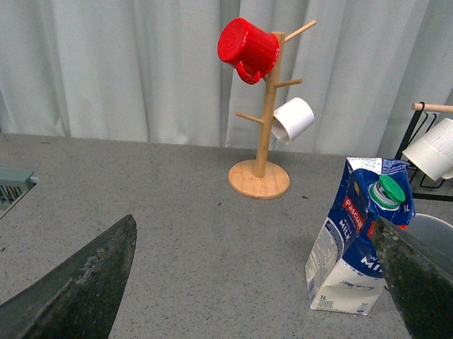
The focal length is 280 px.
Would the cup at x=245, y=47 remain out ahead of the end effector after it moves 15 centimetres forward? Yes
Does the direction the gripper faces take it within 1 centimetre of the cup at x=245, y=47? No
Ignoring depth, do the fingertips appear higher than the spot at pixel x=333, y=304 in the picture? Yes
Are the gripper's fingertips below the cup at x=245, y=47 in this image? Yes
